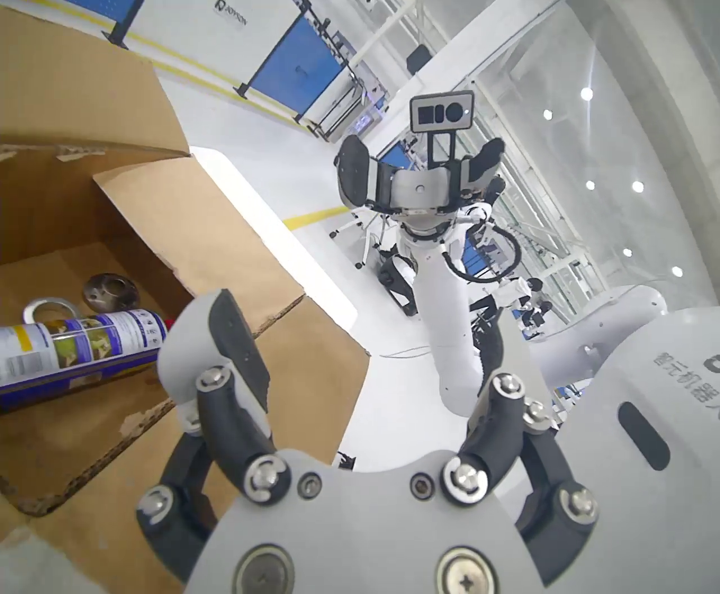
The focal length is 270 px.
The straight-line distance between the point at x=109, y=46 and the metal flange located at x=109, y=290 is 0.27 metres.
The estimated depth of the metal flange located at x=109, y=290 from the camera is 0.31 metres.
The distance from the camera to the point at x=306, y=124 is 4.16 metres.
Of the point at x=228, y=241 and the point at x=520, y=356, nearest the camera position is the point at x=520, y=356.
